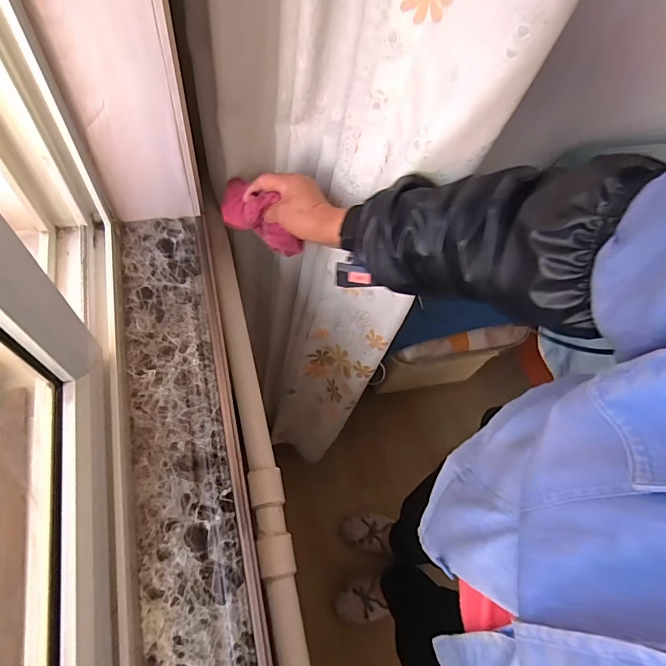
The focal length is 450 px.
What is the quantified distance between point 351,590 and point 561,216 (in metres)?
1.069

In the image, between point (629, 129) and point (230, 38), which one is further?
point (629, 129)

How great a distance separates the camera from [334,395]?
0.903 m

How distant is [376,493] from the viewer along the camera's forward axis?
1251 mm

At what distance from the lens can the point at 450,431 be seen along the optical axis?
1322 millimetres

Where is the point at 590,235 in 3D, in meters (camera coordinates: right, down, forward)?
(0.161, -0.062, 0.303)

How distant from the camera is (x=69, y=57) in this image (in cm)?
36.0

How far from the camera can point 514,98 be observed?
1.337 ft

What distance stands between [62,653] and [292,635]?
23.3 cm

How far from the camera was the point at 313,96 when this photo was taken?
568 millimetres

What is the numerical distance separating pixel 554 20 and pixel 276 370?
70.9cm

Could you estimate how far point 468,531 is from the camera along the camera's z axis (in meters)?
0.374

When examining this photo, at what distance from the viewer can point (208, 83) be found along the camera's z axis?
1.806 feet

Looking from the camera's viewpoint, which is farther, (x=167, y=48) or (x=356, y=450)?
(x=356, y=450)

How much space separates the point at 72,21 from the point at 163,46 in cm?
7.2

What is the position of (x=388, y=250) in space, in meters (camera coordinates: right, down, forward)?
(0.052, -0.082, 0.452)

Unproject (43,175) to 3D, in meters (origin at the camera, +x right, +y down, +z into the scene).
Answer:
(-0.308, -0.166, 0.446)

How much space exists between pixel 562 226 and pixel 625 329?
86 millimetres

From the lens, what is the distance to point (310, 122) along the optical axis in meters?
0.601

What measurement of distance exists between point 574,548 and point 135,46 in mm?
480

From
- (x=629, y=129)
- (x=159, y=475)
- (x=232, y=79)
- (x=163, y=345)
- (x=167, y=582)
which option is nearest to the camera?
(x=167, y=582)

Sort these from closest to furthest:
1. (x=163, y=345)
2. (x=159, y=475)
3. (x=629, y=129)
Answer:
1. (x=159, y=475)
2. (x=163, y=345)
3. (x=629, y=129)

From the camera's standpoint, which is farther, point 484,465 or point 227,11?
point 227,11
